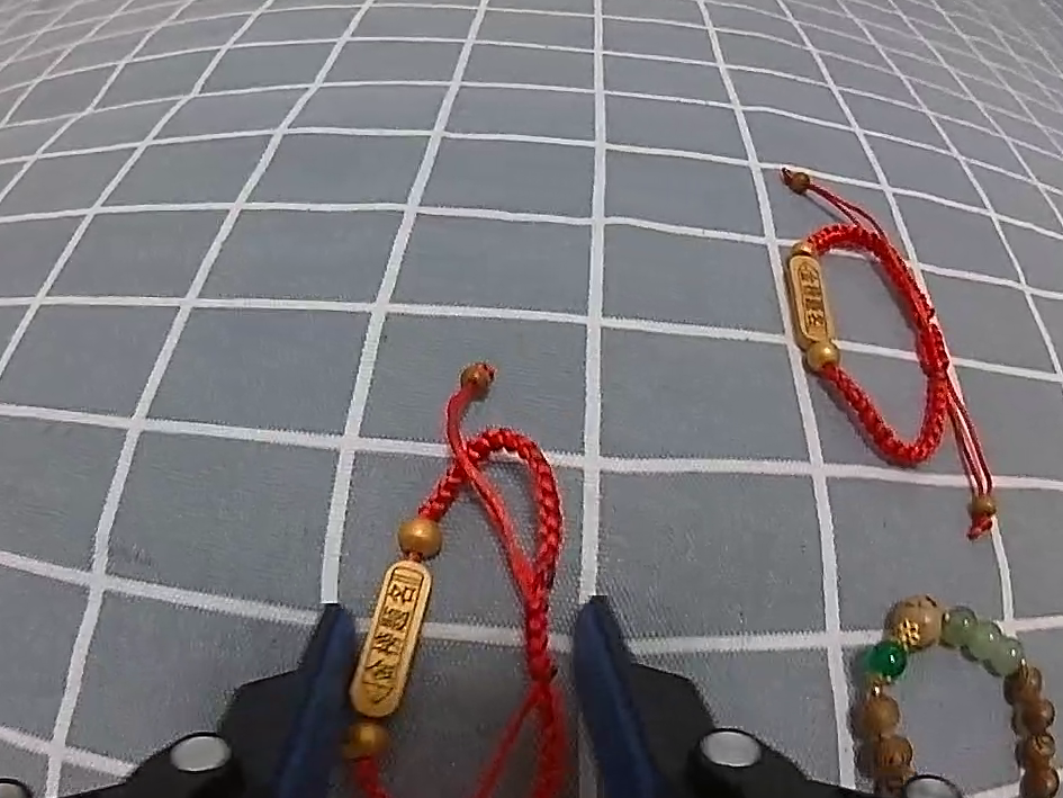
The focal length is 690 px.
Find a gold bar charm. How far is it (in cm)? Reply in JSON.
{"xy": [389, 644], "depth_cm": 11.6}
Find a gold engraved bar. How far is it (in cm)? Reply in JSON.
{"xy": [808, 298], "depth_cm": 15.5}
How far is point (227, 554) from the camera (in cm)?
12.9
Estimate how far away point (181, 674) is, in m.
0.118
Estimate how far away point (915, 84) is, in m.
0.237
